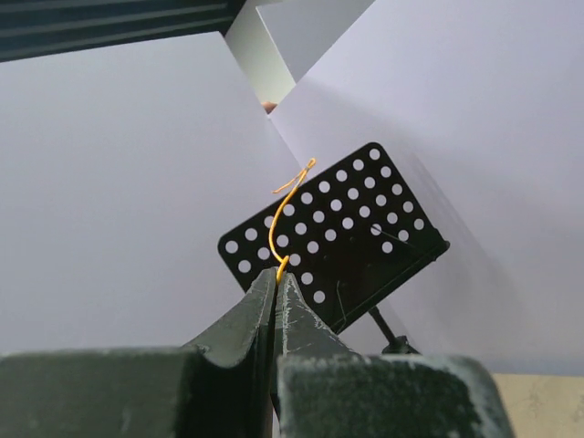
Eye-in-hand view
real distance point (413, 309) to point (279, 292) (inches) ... 40.0
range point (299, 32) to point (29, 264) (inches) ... 36.2
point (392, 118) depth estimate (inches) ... 31.6
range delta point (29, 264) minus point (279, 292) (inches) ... 19.6
